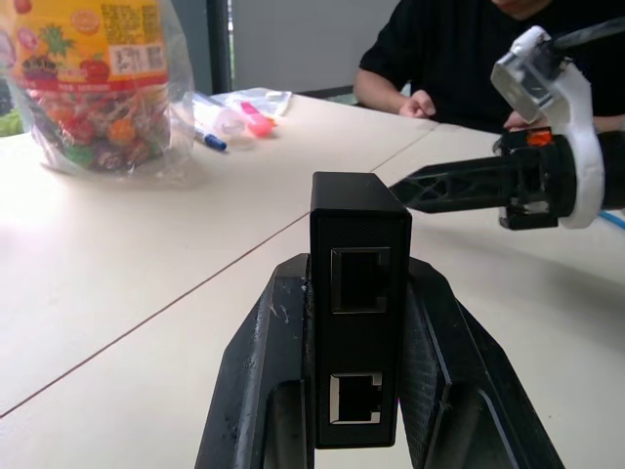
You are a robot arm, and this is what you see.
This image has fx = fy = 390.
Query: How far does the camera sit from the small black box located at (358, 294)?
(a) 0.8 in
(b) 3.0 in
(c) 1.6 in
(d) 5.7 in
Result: b
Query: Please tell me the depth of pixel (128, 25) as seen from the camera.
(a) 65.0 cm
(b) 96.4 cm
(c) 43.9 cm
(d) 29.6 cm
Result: d
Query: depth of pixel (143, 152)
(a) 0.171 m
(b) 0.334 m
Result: b
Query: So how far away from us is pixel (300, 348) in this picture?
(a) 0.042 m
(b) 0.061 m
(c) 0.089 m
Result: b
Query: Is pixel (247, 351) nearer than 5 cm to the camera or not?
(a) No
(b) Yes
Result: a
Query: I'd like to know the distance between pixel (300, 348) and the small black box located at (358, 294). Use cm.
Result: 1.9 cm
